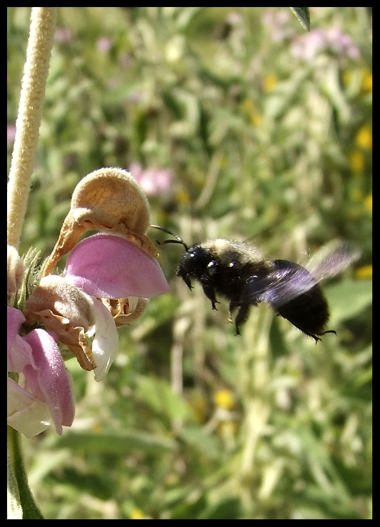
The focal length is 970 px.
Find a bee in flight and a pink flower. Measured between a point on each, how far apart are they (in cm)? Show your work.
Bee in flight: pixel (260, 281), depth ≈ 15.9 cm
Pink flower: pixel (116, 283), depth ≈ 12.8 cm
Gap across the image ≈ 2.1 cm
Depth gap = 15.9 - 12.8 = 3.1 cm
Distance = sqrt(gap across the image^2 + depth gap^2) = sqrt(2.1^2 + 3.1^2) = 3.7 cm
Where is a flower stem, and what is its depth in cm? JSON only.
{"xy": [28, 116], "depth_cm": 12.6}
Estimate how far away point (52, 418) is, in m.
0.118
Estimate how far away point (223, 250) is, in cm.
16.4
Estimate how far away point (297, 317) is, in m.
0.159
